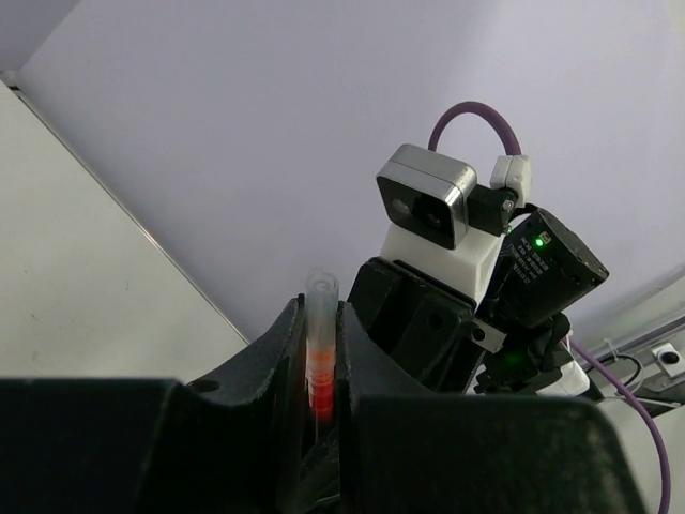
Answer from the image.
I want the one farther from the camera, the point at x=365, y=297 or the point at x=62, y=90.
The point at x=62, y=90.
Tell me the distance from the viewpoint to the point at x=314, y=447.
0.180m.
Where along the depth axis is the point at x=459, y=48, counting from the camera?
0.645m.
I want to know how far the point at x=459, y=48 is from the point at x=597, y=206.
0.365m.
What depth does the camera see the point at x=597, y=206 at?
0.730m.
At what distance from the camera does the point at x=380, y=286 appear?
0.204m.
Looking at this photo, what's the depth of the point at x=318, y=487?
0.175m.
